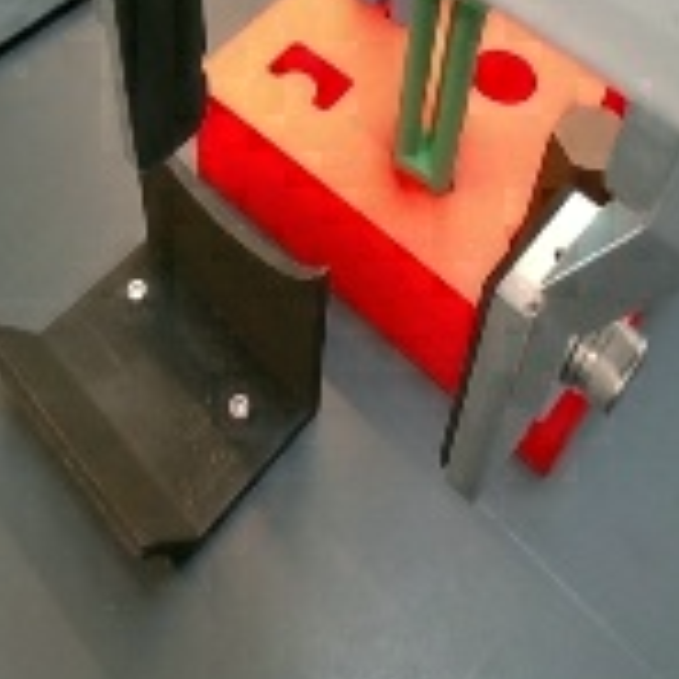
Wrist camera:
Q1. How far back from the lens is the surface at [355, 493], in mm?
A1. It's roughly 325 millimeters from the lens.

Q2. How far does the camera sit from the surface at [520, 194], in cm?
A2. 35.3 centimeters or so.

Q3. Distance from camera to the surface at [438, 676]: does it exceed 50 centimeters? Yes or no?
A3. No.

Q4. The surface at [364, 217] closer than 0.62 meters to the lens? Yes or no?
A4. Yes.

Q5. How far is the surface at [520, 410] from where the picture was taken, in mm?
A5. I'd estimate 119 millimeters.

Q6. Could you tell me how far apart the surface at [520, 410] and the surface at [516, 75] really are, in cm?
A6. 31.7 centimeters

